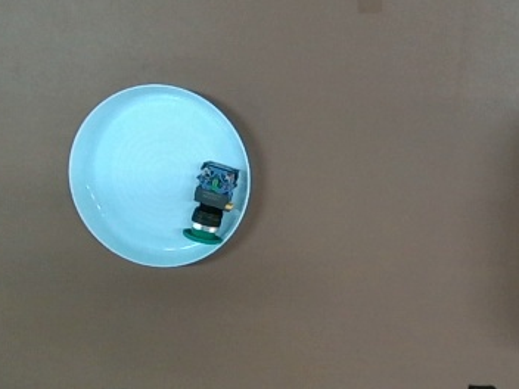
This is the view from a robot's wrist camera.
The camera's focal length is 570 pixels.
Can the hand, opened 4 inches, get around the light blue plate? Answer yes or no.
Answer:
no
